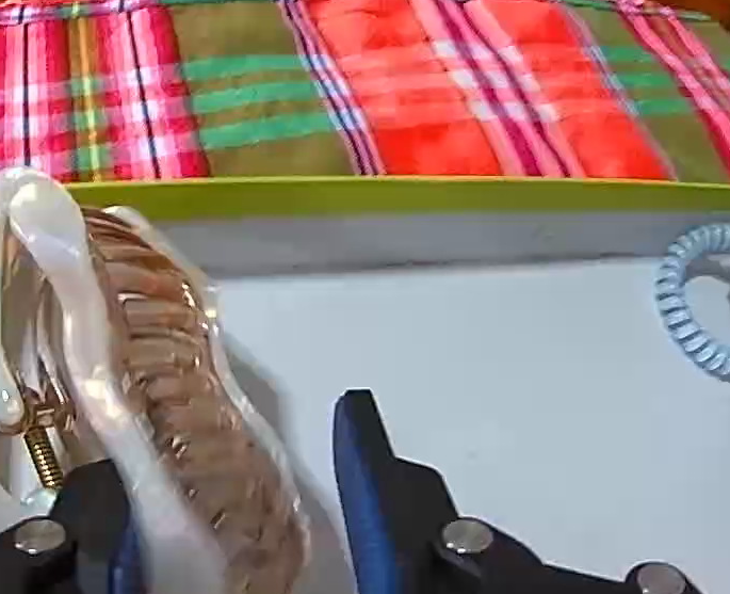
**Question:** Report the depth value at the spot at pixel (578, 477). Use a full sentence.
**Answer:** The depth of the spot at pixel (578, 477) is 166 mm.

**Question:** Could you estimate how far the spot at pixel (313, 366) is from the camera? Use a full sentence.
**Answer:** From where the picture was taken, the spot at pixel (313, 366) is about 160 mm away.

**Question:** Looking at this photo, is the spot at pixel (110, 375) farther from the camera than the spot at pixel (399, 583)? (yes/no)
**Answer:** Yes.

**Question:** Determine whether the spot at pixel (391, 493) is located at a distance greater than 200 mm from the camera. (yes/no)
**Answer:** No.

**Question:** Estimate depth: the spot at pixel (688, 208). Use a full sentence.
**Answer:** The depth of the spot at pixel (688, 208) is 203 mm.

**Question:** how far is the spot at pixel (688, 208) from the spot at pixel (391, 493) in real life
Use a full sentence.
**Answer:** A straight line from the spot at pixel (391, 493) to the spot at pixel (688, 208) would be 162 mm long.

